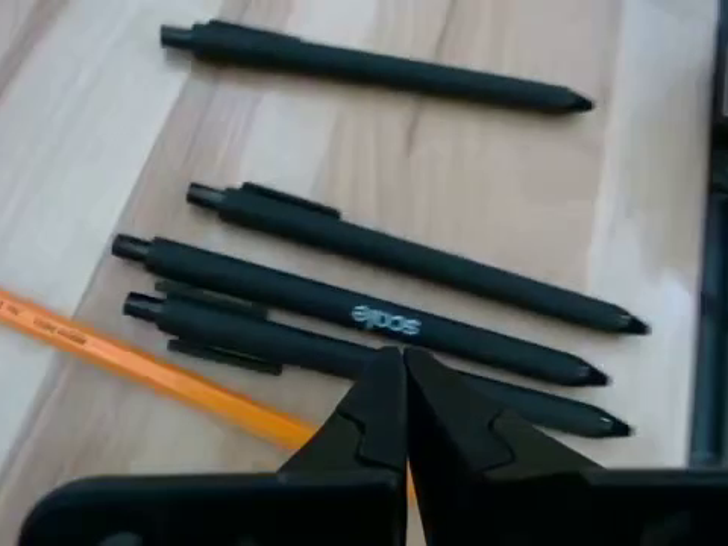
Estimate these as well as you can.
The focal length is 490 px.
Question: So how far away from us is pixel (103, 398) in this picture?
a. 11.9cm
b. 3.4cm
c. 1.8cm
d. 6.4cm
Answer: a

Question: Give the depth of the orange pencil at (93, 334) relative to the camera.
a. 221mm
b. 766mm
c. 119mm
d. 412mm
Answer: c

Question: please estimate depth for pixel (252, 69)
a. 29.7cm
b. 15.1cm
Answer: b

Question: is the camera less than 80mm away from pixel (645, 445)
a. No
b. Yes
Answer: a

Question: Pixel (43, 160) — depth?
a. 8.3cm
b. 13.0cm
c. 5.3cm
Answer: b

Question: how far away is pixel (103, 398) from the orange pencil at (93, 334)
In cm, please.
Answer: 1.6cm.

